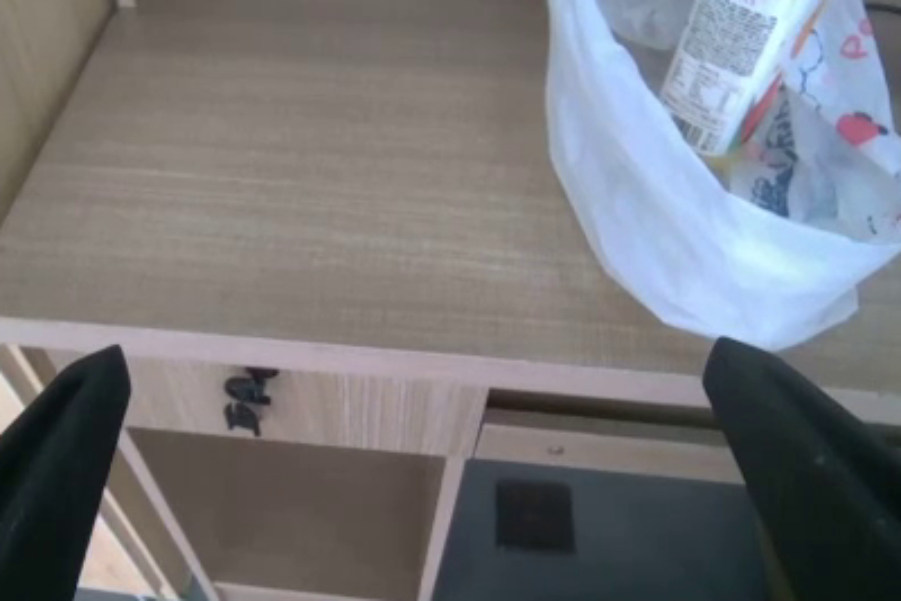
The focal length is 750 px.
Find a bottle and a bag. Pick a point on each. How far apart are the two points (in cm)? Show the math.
Bottle: at (753, 16), depth ≈ 41.2 cm
Bag: at (746, 259), depth ≈ 35.1 cm
Gap across the image ≈ 15.3 cm
Depth gap = 41.2 − 35.1 = 6.1 cm
Straight-line distance = √(gap across the image² + depth gap²) = √(15.3² + 6.1²) = 16.5 cm
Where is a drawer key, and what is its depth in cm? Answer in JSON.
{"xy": [242, 386], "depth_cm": 46.5}
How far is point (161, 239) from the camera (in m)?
0.47
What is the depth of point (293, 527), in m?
0.99
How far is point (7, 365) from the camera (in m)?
0.55
